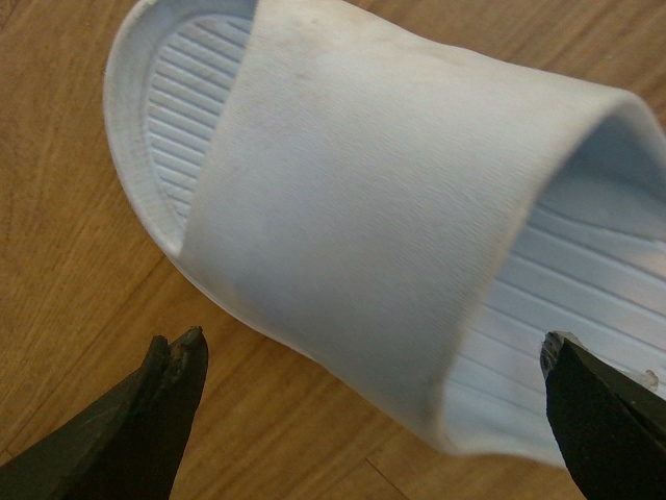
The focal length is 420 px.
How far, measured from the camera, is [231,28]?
11.9 cm

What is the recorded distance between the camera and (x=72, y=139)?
15.7 cm

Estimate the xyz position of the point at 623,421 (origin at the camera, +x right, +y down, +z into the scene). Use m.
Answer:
(0.051, 0.029, 0.072)

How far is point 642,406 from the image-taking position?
0.07 meters

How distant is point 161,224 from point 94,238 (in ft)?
0.19

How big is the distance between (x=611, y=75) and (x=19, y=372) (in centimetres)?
25.8

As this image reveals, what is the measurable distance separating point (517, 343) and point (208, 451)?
0.437 feet

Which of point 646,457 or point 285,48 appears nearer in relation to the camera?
point 646,457

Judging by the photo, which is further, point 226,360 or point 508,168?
point 226,360

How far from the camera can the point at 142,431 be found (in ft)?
0.23

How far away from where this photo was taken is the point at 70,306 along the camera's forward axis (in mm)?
176

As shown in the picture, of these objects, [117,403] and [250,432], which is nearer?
[117,403]

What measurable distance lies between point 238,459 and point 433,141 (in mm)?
156

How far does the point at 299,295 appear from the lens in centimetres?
8.9

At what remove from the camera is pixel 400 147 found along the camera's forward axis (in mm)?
79

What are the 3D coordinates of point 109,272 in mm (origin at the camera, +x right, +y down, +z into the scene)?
(-91, 7, 169)

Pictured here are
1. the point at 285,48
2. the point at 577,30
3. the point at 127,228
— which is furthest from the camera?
the point at 127,228

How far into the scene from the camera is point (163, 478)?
78 millimetres

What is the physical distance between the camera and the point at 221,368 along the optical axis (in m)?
0.17

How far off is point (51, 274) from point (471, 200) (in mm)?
176

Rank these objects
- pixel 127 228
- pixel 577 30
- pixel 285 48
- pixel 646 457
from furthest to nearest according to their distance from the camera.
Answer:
pixel 127 228 → pixel 577 30 → pixel 285 48 → pixel 646 457

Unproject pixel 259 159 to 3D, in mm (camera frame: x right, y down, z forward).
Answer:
(-17, -22, 94)

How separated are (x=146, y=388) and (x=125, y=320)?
0.11 metres
